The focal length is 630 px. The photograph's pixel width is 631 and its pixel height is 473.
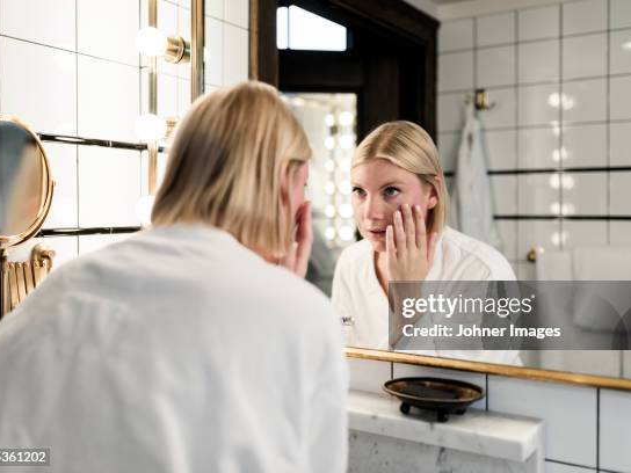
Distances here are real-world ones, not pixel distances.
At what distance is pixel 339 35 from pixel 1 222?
2.49 ft

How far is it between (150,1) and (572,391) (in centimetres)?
118

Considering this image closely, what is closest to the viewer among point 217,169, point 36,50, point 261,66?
point 217,169

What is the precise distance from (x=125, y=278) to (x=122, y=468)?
7.9 inches

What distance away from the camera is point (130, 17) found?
56.2 inches

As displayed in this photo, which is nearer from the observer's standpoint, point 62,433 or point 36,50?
point 62,433

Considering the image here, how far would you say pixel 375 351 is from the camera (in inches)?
50.5

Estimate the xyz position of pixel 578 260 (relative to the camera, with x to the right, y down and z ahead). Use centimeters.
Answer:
(45, 4, 107)

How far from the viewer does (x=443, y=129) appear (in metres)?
1.19

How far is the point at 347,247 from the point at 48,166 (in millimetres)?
614

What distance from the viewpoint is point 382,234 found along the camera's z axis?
1206 mm

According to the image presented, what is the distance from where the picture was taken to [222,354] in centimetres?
66

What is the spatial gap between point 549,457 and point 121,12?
126 centimetres

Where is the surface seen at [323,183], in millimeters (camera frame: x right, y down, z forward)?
(15, -106, 1272)

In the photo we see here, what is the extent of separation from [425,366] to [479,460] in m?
0.20

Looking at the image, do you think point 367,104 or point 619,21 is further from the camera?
point 367,104

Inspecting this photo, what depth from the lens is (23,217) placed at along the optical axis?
4.01 feet

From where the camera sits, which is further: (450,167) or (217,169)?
(450,167)

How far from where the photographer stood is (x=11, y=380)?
2.38 feet

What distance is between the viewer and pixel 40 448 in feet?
2.29

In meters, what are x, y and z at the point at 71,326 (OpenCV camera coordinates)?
(-0.27, 0.10, 0.70)

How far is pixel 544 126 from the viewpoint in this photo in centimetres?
110

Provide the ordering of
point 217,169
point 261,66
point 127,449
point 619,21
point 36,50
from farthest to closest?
1. point 261,66
2. point 36,50
3. point 619,21
4. point 217,169
5. point 127,449
